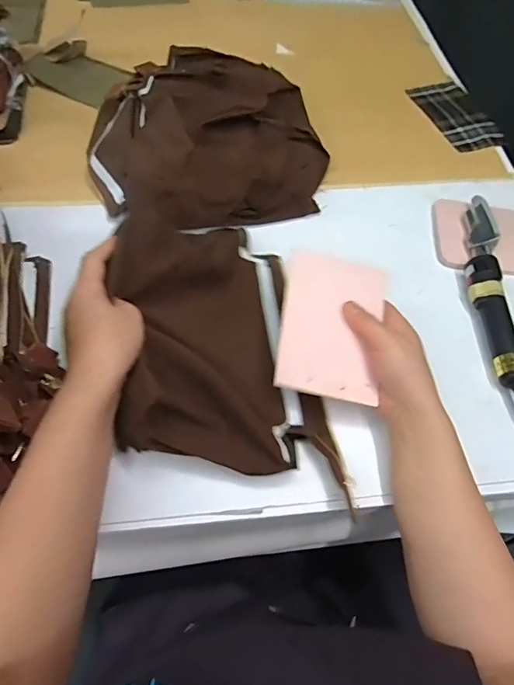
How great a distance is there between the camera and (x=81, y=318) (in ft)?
1.31

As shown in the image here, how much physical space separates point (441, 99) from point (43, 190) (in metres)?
0.65

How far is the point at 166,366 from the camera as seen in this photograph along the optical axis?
1.382 ft

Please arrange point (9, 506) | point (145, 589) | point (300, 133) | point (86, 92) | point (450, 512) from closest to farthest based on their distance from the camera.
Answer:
point (9, 506)
point (450, 512)
point (145, 589)
point (300, 133)
point (86, 92)

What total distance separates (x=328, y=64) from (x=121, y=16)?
420mm

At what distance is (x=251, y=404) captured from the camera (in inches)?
17.76

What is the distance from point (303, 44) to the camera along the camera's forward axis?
2.923ft

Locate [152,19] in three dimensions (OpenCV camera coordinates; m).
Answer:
(-0.205, -0.636, 0.930)

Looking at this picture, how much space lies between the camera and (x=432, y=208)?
647 mm

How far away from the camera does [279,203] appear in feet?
1.99

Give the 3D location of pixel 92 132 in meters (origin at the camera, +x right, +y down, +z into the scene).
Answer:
(-0.245, -0.312, 0.704)

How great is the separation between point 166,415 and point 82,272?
150 mm

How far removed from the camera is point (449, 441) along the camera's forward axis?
418 millimetres

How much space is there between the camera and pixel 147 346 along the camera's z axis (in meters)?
0.42

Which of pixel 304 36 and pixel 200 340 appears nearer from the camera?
pixel 200 340

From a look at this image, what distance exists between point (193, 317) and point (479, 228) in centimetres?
38.0

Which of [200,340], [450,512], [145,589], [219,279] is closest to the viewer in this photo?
[450,512]

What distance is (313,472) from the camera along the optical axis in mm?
455

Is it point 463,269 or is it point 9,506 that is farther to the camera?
point 463,269

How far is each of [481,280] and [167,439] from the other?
0.40 m

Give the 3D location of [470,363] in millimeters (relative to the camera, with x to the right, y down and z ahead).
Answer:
(240, 24, 533)

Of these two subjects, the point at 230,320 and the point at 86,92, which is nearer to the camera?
the point at 230,320

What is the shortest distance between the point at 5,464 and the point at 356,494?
313mm
